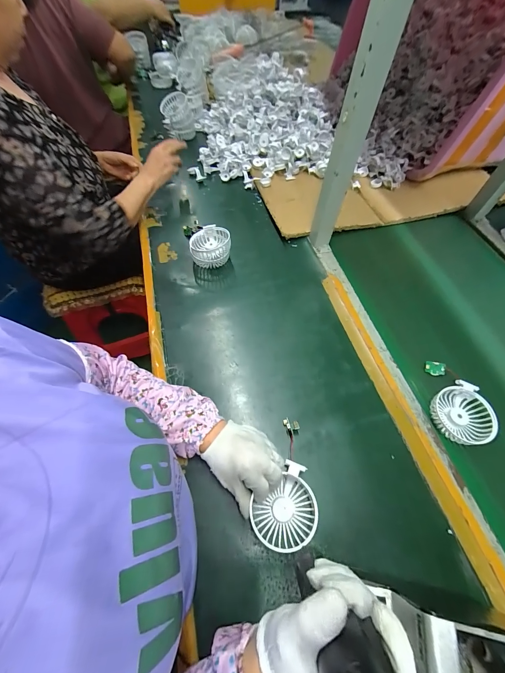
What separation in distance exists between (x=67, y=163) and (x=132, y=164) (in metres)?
0.194

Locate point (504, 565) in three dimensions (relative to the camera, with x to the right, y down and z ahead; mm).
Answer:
(326, 296, 373)

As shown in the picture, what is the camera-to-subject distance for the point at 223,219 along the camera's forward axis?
721 mm

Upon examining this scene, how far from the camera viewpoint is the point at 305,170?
78.0 centimetres

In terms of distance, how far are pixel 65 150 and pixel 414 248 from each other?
0.825 m

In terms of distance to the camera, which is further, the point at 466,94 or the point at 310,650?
the point at 466,94

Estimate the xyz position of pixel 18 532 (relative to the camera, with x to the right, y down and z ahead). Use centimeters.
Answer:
(-14.7, 12.2, 17.5)

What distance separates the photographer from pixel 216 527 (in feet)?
1.288

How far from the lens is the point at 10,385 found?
0.206 metres

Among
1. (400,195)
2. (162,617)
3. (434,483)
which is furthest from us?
(400,195)

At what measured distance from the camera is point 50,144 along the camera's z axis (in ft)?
1.745

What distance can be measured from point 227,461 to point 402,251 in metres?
0.644

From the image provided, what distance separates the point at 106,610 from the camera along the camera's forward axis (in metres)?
0.194

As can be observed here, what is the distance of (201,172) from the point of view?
792mm

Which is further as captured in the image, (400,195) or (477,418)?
(400,195)

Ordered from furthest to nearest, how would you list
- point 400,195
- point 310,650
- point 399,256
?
point 400,195
point 399,256
point 310,650

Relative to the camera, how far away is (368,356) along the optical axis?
1.706 ft

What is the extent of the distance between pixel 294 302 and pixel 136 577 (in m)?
0.487

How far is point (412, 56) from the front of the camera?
0.774 meters

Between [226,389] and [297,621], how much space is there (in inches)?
12.87

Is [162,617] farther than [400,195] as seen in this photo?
No

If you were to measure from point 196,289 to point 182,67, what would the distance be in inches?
37.95

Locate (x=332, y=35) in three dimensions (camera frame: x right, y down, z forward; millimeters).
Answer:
(377, -1428, 1281)
